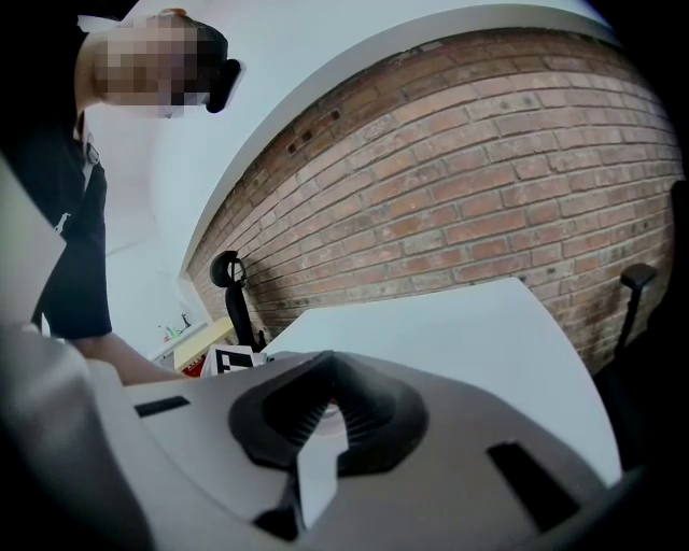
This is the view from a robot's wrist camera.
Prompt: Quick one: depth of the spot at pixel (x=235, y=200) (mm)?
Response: 693 mm.

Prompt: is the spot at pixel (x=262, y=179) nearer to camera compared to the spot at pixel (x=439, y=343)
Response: No.

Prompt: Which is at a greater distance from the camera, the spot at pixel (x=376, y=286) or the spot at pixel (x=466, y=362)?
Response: The spot at pixel (x=376, y=286).

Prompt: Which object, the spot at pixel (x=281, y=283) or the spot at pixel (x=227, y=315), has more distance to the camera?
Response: The spot at pixel (x=227, y=315).

